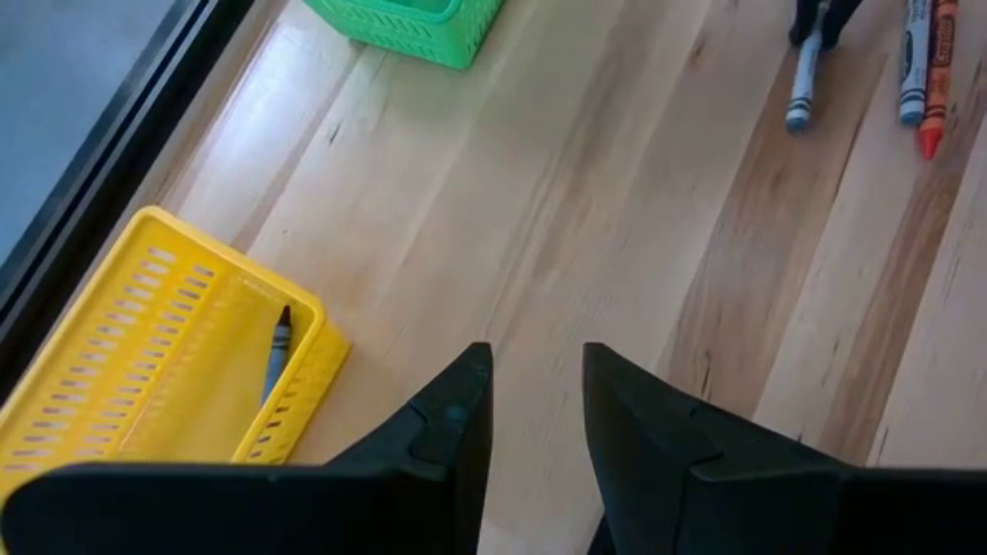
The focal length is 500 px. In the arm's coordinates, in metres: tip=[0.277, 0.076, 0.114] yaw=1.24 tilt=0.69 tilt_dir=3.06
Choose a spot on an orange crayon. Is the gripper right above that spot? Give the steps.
Orange crayon: at (933, 90)
Where the gripper would land: (575, 407)
Offset right in the image ≈ 0.168 m
Offset up in the image ≈ 0.136 m
Image right, in the arm's axes = (cos(yaw), sin(yaw)) = (cos(1.24), sin(1.24)) = (0.325, 0.946)
Image up, in the arm's axes = (-sin(yaw), cos(yaw)) = (-0.946, 0.325)
Move = offset right * image right + offset up * image up = 0.168 * (0.325, 0.946) + 0.136 * (-0.946, 0.325) = (-0.074, 0.203) m
Target = tip + move = (0.277, 0.076) + (-0.074, 0.203) = (0.203, 0.279) m
Distance to move = sqrt((-0.074)^2 + 0.203^2) = 0.216 m
Lined up (within 0.02 m)? 0.216 >= 0.02, so no
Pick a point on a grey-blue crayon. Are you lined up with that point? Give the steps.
Grey-blue crayon: at (282, 330)
Where the gripper would land: (575, 407)
Offset right in the image ≈ -0.144 m
Offset up in the image ≈ 0.040 m
Image right, in the arm's axes = (cos(yaw), sin(yaw)) = (cos(1.24), sin(1.24)) = (0.325, 0.946)
Image up, in the arm's axes = (-sin(yaw), cos(yaw)) = (-0.946, 0.325)
Move = offset right * image right + offset up * image up = -0.144 * (0.325, 0.946) + 0.040 * (-0.946, 0.325) = (-0.085, -0.123) m
Target = tip + move = (0.277, 0.076) + (-0.085, -0.123) = (0.192, -0.047) m
Distance to move = sqrt((-0.085)^2 + (-0.123)^2) = 0.150 m
Lined up (within 0.02 m)? 0.150 >= 0.02, so no
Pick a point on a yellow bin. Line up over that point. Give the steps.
Yellow bin: at (139, 390)
Where the gripper would land: (575, 407)
Offset right in the image ≈ -0.223 m
Offset up in the image ≈ 0.011 m
Image right, in the arm's axes = (cos(yaw), sin(yaw)) = (cos(1.24), sin(1.24)) = (0.325, 0.946)
Image up, in the arm's axes = (-sin(yaw), cos(yaw)) = (-0.946, 0.325)
Move = offset right * image right + offset up * image up = -0.223 * (0.325, 0.946) + 0.011 * (-0.946, 0.325) = (-0.083, -0.207) m
Target = tip + move = (0.277, 0.076) + (-0.083, -0.207) = (0.194, -0.131) m
Distance to move = sqrt((-0.083)^2 + (-0.207)^2) = 0.223 m
Lined up before the move (within 0.02 m)? 0.223 >= 0.02, so no
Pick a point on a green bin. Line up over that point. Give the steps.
Green bin: at (434, 30)
Where the gripper would land: (575, 407)
Offset right in the image ≈ -0.056 m
Offset up in the image ≈ 0.174 m
Image right, in the arm's axes = (cos(yaw), sin(yaw)) = (cos(1.24), sin(1.24)) = (0.325, 0.946)
Image up, in the arm's axes = (-sin(yaw), cos(yaw)) = (-0.946, 0.325)
Move = offset right * image right + offset up * image up = -0.056 * (0.325, 0.946) + 0.174 * (-0.946, 0.325) = (-0.183, 0.004) m
Target = tip + move = (0.277, 0.076) + (-0.183, 0.004) = (0.094, 0.080) m
Distance to move = sqrt((-0.183)^2 + 0.004^2) = 0.183 m
Lined up before the move (within 0.02 m)? 0.183 >= 0.02, so no
